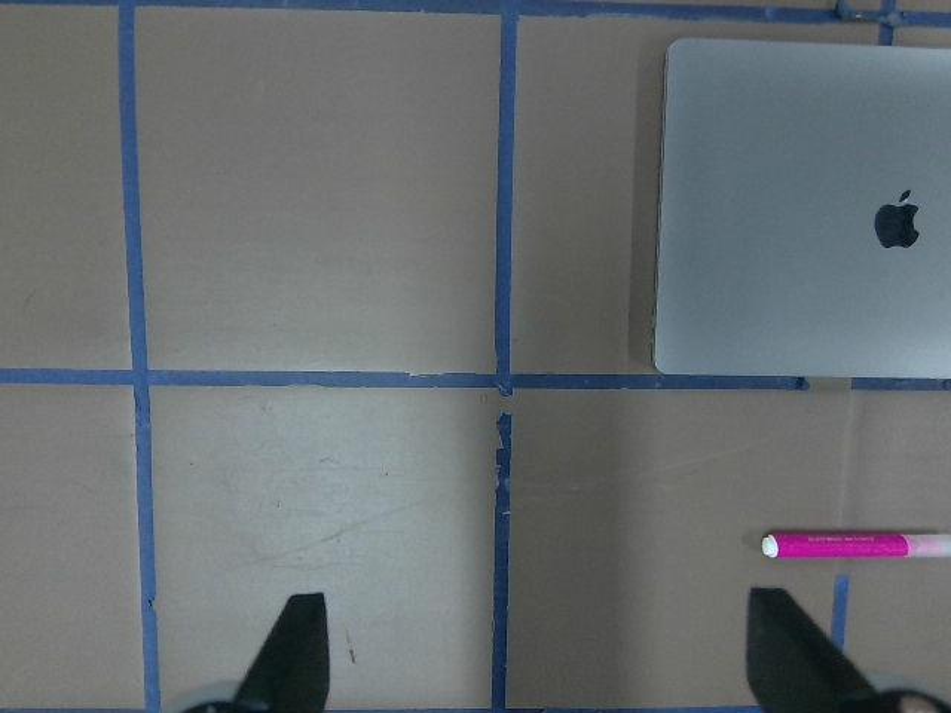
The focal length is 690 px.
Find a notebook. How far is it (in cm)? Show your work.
Position in the image: (803, 207)
Edge pixels: (801, 376), (810, 43)
Size in the image = sqrt((810 - 801)^2 + (376 - 43)^2) = 333 px
Actual size ≈ 21.3 cm
Distance from the camera = focal length * actual size / size in the image = 690 * 21.3 / 333 = 44.1 cm
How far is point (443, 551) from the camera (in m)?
0.466
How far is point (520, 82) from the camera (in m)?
0.436
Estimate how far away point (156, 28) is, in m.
0.425
